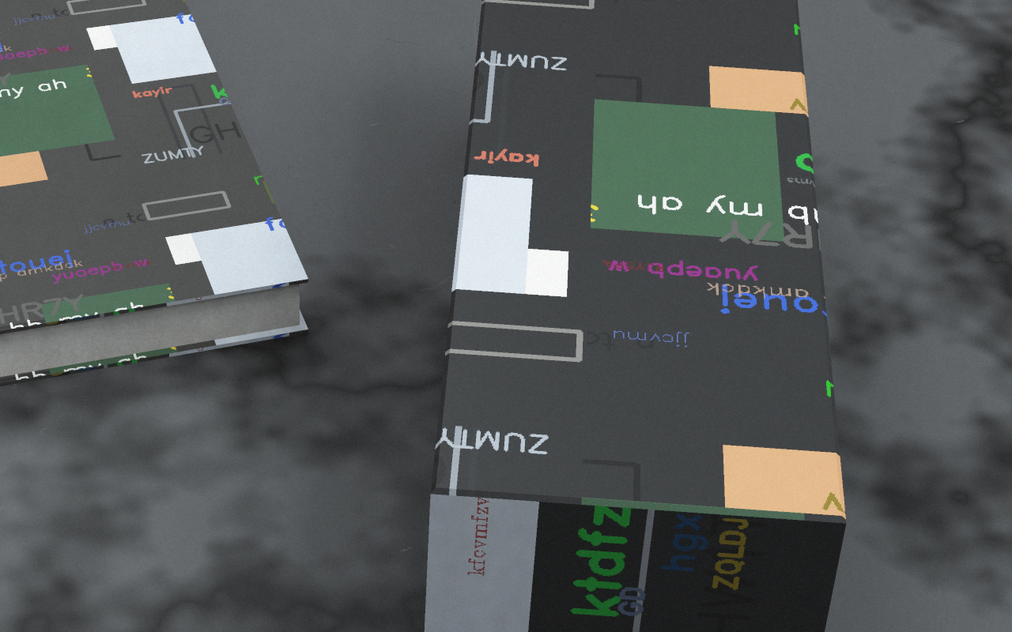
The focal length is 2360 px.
### Which one is closer to the lens, the spot at (292,57) or the spot at (777,470), in this image?
the spot at (777,470)

### Along the viewing direction, how far away is the spot at (903,515)?
~501 millimetres

### Tell me how far into the scene the spot at (152,7) sits, measured from the camera.
~612 millimetres

### Is the spot at (593,178) out past 800 millimetres from the camera? Reply YES or NO.
NO

### how about the spot at (460,247), is it farther than 290 millimetres from the camera
Reply YES or NO.
YES

